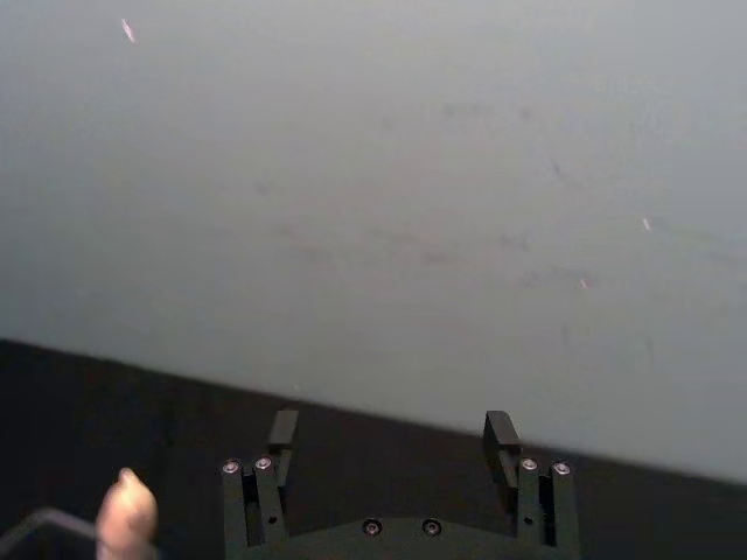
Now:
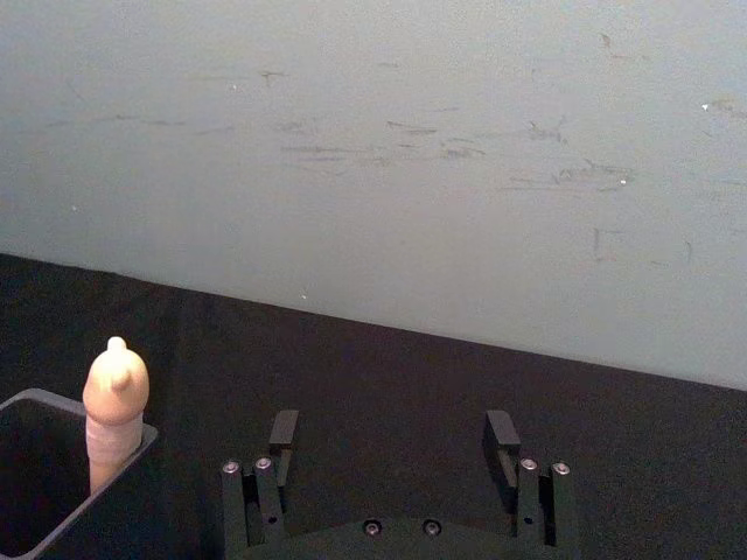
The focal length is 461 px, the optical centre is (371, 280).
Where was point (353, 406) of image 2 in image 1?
[343, 500]
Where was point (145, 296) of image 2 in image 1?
[144, 384]
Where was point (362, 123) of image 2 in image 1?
[350, 226]
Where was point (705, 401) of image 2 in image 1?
[686, 489]
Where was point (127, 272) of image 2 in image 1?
[128, 358]
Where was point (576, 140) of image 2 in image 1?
[543, 244]
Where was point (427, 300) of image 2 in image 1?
[416, 387]
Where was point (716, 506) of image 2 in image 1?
out of view
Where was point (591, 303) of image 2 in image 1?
[570, 391]
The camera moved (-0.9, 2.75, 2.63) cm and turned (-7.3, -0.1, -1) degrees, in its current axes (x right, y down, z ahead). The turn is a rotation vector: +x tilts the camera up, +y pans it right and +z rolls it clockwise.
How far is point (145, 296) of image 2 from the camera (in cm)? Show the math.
Match in image 1: (144, 384)
Lens distortion: small
With the camera's turn undone = (144, 384) rotated by (7.3, 0.1, 1) degrees = (148, 320)
Disparity in y = 320 - 296 = 24 px
Pixels from centre = 320 - 280 = 40 px
Depth = (focal length × move down - pixels from centre × move ahead) / disparity = (461 × 2.75 - 40 × 2.63) / 24 = (1267.75 - 105.2) / 24 = 1162.55 / 24 = 48.4 cm
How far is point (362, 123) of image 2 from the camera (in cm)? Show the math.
Match in image 1: (350, 226)
Lens distortion: small
With the camera's turn undone = (350, 226) rotated by (7.3, 0.1, 1) degrees = (352, 165)
Disparity in y = 165 - 123 = 42 px
Pixels from centre = 165 - 280 = -115 px
Depth = (focal length × move down - pixels from centre × move ahead) / disparity = (461 × 2.75 - (-115) × 2.63) / 42 = (1267.75 - (-302.45)) / 42 = 1570.2 / 42 = 37.4 cm
